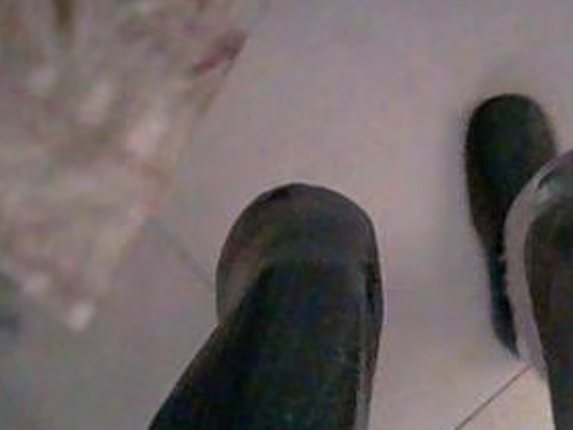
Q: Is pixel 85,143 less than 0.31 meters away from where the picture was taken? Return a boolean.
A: false
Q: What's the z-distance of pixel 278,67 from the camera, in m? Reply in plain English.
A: Close to 0.64 meters.
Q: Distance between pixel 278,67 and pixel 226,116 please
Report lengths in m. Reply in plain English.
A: I'd say 0.06 meters.
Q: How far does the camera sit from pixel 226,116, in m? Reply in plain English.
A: That's 0.66 meters.
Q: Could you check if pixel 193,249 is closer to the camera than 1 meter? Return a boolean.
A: true
